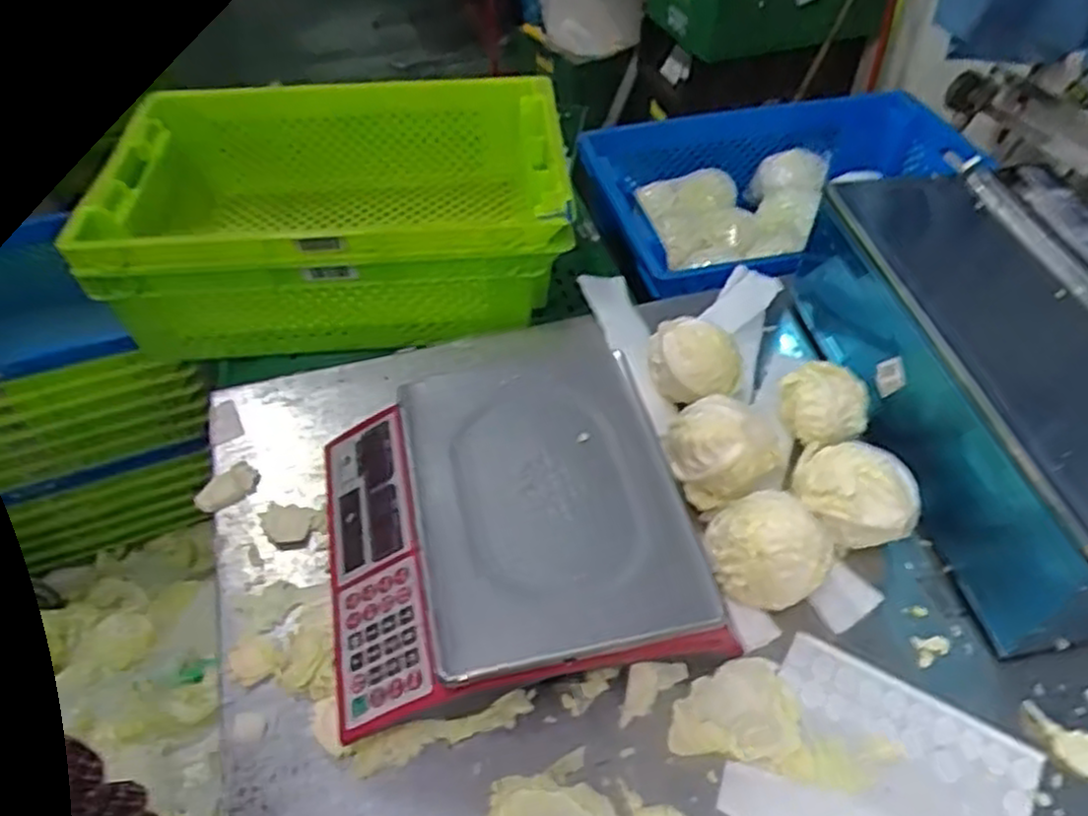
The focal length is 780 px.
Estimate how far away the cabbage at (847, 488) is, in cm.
72.9
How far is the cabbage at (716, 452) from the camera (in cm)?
74.0
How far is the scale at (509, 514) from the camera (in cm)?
67.6
